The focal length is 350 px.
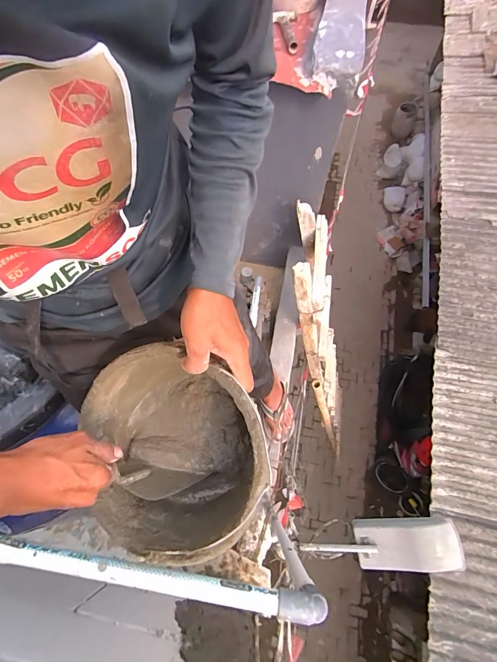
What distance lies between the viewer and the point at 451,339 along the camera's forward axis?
2181 mm

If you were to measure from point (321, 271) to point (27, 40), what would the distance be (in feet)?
3.763

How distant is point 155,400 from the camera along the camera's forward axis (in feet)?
1.696

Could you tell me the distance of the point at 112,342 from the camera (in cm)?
50.9

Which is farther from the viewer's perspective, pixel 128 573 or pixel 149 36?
pixel 128 573

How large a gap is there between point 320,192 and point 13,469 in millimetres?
1162

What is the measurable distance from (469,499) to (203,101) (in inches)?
87.47

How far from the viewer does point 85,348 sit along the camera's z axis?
50.4 cm

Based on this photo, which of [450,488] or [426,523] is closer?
[426,523]

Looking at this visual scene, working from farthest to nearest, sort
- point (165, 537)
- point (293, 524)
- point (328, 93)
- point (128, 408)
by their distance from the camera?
point (293, 524)
point (328, 93)
point (128, 408)
point (165, 537)

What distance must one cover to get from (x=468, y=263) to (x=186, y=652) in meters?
2.520

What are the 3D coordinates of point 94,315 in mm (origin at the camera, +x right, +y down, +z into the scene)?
(-208, -21, 466)

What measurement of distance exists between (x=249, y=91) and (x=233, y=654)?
0.941m

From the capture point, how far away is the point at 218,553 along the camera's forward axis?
1.242 ft

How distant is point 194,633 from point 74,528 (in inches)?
23.83

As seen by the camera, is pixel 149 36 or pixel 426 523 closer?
pixel 149 36

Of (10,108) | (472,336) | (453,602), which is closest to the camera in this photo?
(10,108)

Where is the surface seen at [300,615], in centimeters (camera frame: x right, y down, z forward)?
(6.5, 35.7, 43.3)

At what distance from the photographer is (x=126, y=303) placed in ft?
1.436

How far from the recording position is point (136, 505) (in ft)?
1.524

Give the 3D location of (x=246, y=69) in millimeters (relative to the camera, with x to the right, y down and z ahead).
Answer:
(-2, -247, 325)

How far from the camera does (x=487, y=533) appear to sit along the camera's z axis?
1.755 meters

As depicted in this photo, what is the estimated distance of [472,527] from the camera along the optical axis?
178.8cm
